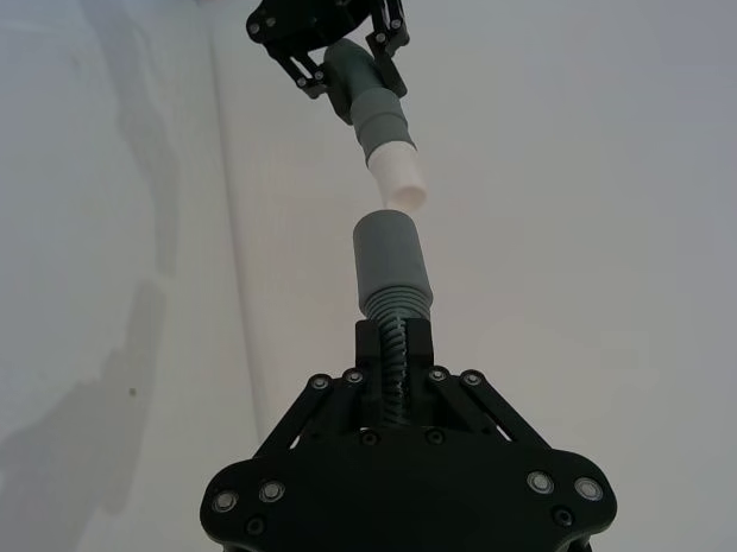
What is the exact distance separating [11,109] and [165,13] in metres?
0.29

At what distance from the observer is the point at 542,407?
1.460 feet

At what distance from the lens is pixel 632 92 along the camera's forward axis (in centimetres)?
49.8

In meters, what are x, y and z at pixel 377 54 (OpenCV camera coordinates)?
(0.005, -0.114, 0.237)

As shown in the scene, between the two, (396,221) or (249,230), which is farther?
(249,230)

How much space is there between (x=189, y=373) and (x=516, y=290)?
315mm

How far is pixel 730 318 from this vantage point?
0.43 meters

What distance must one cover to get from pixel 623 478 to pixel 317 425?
398mm

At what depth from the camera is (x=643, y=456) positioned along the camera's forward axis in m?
0.42

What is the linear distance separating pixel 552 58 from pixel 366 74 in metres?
0.38

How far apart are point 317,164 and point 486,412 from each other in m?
0.48

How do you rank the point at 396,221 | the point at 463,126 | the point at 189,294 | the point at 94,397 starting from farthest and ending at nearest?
the point at 463,126 > the point at 189,294 > the point at 94,397 > the point at 396,221

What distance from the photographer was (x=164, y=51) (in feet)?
1.52

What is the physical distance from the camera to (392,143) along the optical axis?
220 millimetres

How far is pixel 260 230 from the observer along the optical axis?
0.54 metres

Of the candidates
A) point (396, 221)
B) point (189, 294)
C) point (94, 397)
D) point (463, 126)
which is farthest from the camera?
point (463, 126)

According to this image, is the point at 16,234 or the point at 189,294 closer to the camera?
the point at 16,234

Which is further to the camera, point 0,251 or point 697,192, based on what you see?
point 697,192

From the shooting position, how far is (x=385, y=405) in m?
0.15

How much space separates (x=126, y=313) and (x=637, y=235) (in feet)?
1.52

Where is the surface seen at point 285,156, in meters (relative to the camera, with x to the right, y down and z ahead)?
(-0.101, -0.147, 0.572)

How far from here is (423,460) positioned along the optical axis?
0.11m

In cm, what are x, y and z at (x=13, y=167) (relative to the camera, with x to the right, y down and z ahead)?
(-19.3, -5.9, 25.4)
